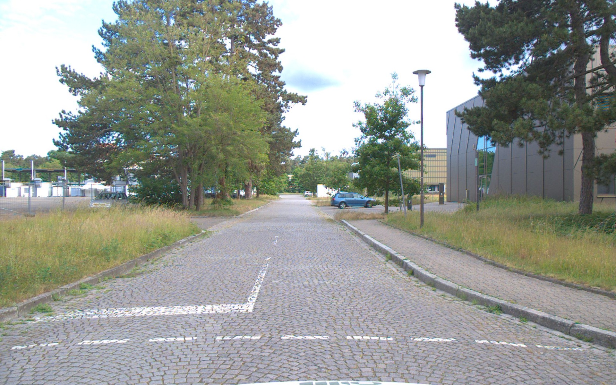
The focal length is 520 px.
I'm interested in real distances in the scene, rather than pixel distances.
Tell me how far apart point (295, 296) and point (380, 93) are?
80.5 ft

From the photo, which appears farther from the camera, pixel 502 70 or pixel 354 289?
pixel 502 70

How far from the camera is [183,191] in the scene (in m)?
34.5

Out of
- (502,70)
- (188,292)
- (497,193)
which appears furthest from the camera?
(497,193)

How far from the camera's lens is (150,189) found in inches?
1343

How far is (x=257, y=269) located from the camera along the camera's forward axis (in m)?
10.3

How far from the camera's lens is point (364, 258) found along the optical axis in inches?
501

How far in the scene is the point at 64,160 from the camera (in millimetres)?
37293

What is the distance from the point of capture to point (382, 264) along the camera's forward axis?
11901 millimetres

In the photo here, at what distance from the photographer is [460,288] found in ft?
27.7

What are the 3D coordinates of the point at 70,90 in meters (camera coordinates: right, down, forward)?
(-18.43, -7.17, 39.38)

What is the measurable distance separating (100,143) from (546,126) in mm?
31099

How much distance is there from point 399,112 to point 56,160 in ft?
81.2

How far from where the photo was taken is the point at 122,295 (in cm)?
814

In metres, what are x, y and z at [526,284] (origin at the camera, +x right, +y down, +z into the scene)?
(3.49, 1.48, 8.48)

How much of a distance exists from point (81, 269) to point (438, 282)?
6.59 m

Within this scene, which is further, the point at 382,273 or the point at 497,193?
the point at 497,193

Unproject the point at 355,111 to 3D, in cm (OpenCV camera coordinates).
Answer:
(252, -437, 3041)

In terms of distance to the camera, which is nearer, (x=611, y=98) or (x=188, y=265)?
(x=188, y=265)

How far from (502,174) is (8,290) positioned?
41877 millimetres

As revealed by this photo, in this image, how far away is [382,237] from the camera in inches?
664

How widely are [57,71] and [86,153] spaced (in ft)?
21.1

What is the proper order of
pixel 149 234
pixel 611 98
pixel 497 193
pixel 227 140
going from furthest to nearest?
pixel 497 193
pixel 227 140
pixel 611 98
pixel 149 234
